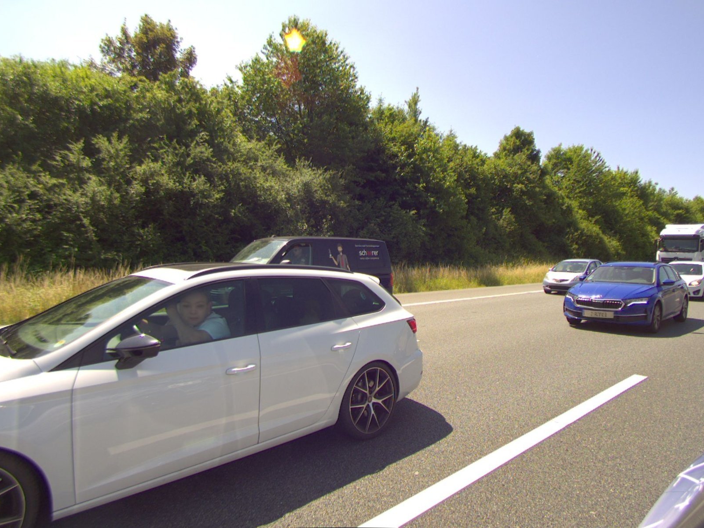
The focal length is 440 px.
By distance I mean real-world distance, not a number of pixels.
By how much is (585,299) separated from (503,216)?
29.9 m

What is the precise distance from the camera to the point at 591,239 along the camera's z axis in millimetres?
43220

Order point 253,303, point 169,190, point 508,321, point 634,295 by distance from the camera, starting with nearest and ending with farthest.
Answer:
1. point 253,303
2. point 634,295
3. point 508,321
4. point 169,190

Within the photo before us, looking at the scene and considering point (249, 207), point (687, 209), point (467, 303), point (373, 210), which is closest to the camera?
point (467, 303)

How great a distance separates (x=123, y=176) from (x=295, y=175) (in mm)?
7371

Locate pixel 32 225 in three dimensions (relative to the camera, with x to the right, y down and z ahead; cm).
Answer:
(-1020, -119, 1371)

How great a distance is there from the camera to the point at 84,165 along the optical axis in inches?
613

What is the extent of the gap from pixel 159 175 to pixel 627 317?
15272 millimetres

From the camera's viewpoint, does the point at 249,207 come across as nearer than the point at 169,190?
No

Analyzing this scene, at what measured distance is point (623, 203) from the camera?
2249 inches

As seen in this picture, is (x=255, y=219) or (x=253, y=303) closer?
(x=253, y=303)

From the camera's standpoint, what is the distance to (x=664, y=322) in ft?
34.9

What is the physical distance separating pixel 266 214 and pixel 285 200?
3.67 feet

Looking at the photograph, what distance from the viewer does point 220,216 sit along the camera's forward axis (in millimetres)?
17764

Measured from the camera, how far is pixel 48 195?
553 inches

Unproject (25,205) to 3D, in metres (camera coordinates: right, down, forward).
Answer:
(-10.23, -1.75, 13.43)

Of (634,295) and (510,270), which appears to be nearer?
(634,295)

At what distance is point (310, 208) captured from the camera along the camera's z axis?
20793 millimetres

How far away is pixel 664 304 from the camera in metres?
9.50

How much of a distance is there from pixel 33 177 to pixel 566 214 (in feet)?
150

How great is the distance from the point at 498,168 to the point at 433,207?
45.8 feet

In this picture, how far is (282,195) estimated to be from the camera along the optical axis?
63.3ft

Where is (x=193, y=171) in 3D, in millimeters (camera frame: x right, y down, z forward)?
(-6717, -3758, 18263)
